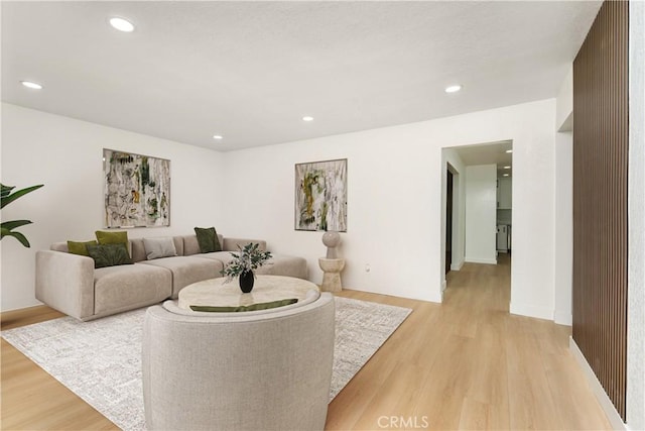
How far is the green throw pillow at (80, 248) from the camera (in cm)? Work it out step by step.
Edges: (66, 244), (97, 243)
True size ≈ 36.4 cm
Size in the image = √((97 − 66)² + (244 − 243)²) = 31 px
Focal length ≈ 300 px
Distance = focal length × true size / size in the image = 300 × 36.4 / 31 = 352.3 cm
